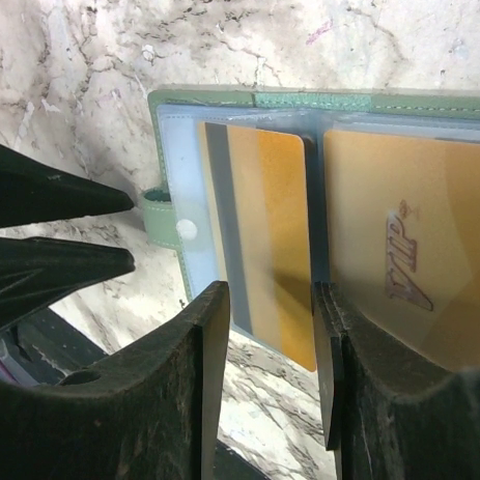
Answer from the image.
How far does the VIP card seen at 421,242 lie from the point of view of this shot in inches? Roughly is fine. 5
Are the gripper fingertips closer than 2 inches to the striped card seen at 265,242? yes
